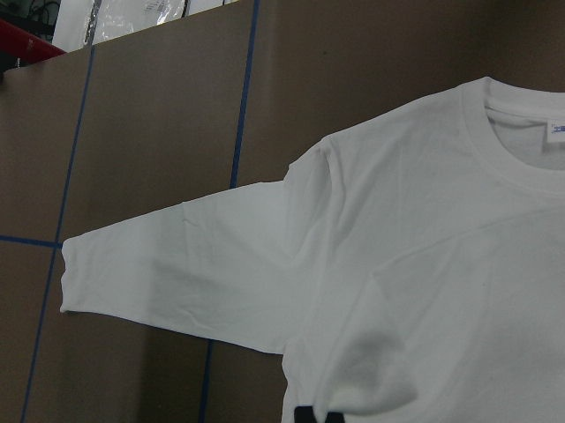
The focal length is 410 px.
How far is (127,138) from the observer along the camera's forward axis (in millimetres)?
696

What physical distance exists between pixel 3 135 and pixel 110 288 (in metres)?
0.562

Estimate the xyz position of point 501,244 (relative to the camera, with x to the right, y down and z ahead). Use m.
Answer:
(0.200, 0.032, 0.373)

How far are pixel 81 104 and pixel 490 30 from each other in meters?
0.710

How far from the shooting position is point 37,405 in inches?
27.69

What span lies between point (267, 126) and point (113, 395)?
0.460 meters

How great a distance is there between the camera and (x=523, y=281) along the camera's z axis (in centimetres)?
36.0

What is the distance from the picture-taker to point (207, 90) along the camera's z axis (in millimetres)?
614

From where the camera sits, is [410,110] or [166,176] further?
[166,176]

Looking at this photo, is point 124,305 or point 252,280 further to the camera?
point 124,305

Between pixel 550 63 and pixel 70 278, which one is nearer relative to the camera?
pixel 550 63

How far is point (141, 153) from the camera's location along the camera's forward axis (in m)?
0.669

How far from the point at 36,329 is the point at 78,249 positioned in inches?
6.93

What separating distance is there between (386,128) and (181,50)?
387 millimetres

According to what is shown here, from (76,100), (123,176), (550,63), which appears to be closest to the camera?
(550,63)

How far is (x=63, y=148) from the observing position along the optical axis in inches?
31.39

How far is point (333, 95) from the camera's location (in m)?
0.498

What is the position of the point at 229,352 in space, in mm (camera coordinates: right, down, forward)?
(-67, 178, 512)

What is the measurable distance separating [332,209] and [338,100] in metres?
0.134

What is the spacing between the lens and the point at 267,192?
524 mm

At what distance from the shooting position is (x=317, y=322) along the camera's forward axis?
454mm

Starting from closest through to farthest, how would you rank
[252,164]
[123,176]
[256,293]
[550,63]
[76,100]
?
[550,63]
[256,293]
[252,164]
[123,176]
[76,100]

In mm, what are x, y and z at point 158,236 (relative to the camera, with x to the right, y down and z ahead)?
(-189, 40, 615)
